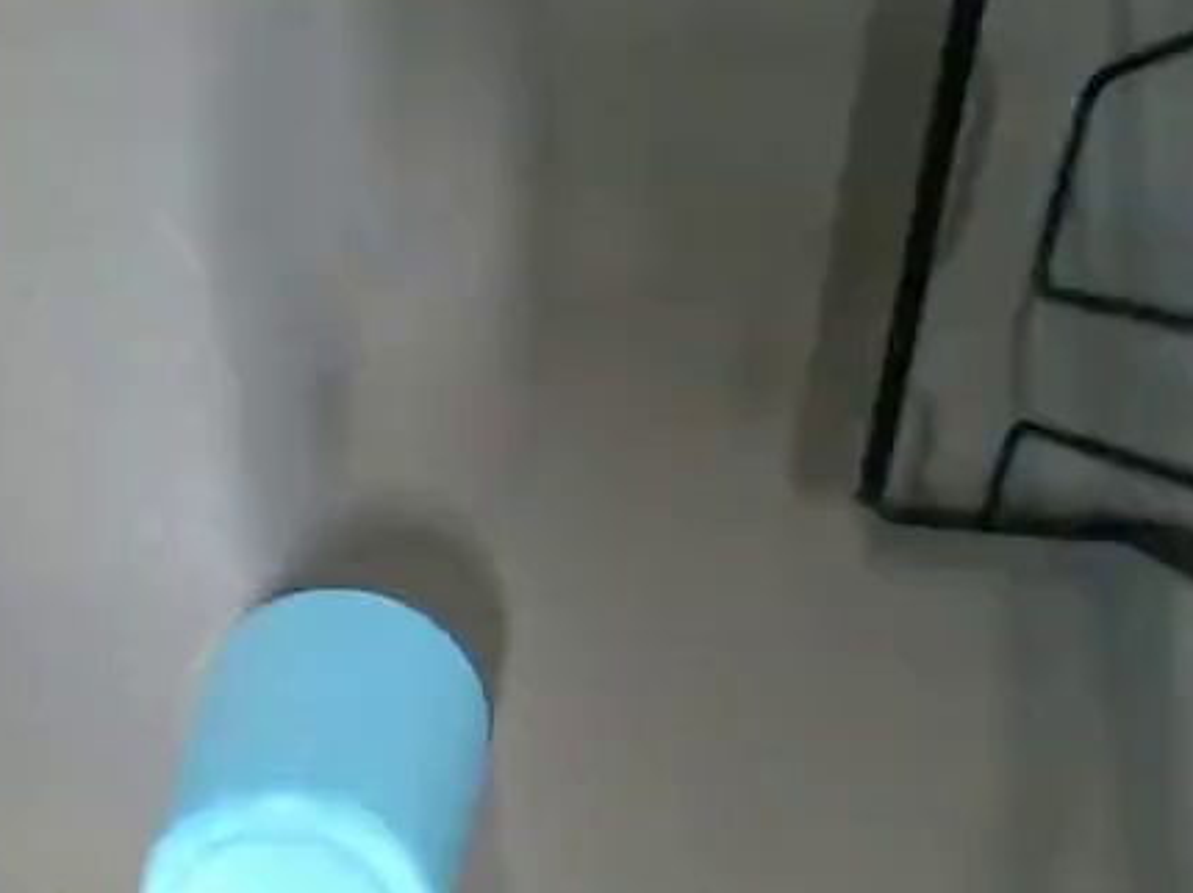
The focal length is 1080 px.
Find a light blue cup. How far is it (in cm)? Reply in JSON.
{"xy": [303, 861], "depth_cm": 18.5}
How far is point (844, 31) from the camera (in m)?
0.221
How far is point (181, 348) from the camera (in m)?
0.246
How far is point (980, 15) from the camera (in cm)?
21.9
